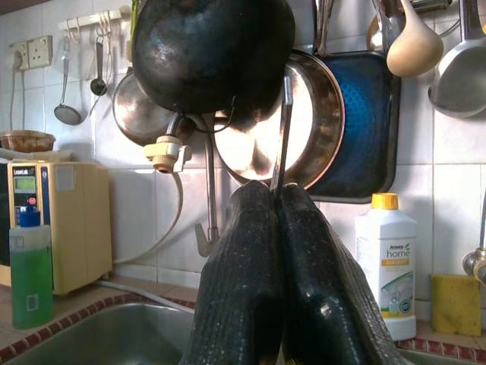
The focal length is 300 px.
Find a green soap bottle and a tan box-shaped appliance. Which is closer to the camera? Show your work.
Green soap bottle: pixel (31, 258), depth ≈ 52.4 cm
Tan box-shaped appliance: pixel (70, 193), depth ≈ 63.4 cm
Comparison: 52.4 < 63.4
Closer to the camera: green soap bottle
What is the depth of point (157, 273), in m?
0.730
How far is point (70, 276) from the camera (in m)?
0.626
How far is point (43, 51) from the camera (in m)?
0.836
